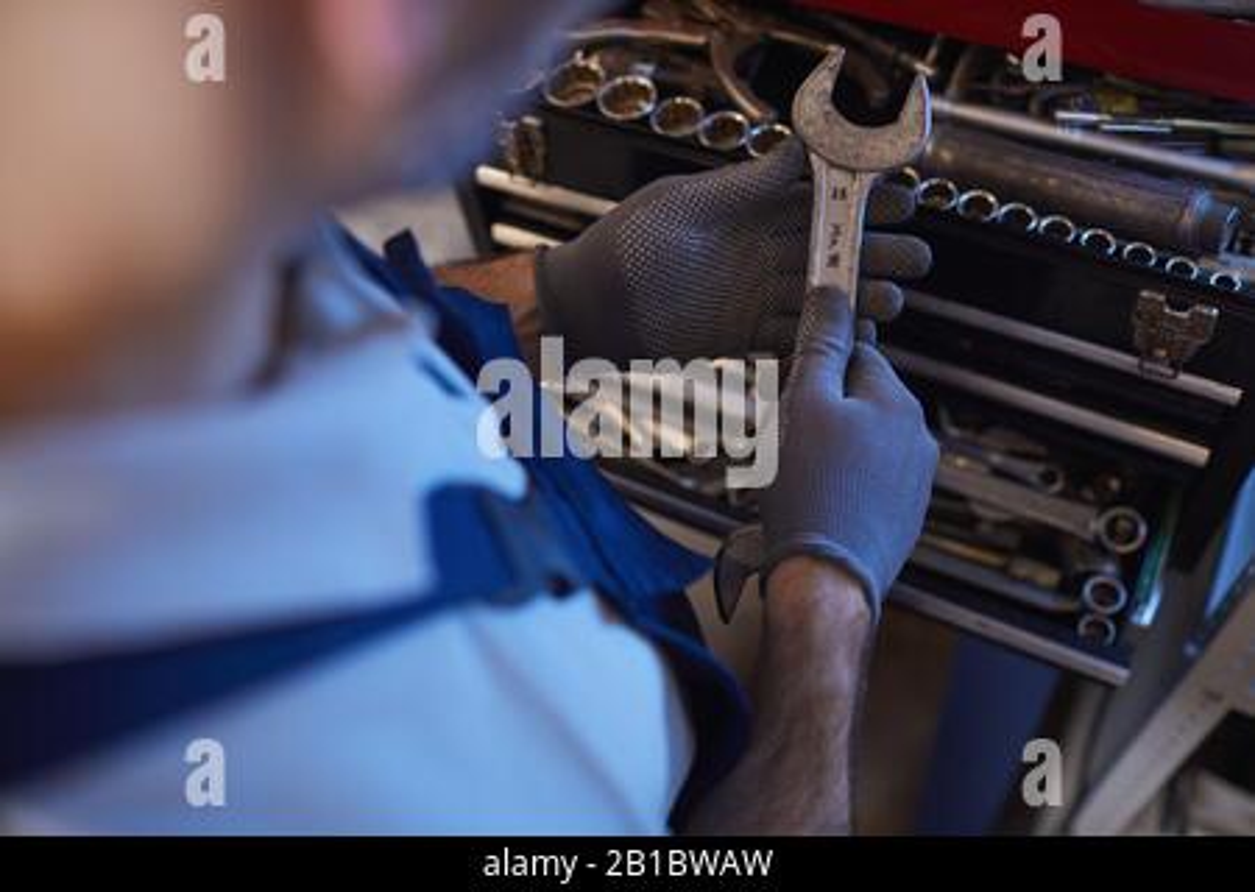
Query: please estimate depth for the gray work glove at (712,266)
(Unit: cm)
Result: Maybe 92.8 cm.
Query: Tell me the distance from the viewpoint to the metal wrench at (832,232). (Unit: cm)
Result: 87.6 cm or so.
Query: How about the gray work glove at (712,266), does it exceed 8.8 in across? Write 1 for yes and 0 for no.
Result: 0
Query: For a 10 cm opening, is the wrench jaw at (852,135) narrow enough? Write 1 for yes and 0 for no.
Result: 1
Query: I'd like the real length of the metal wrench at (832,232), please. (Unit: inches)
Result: It comes to about 10.8 in.
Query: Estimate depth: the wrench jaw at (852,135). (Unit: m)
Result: It's 0.865 m away.
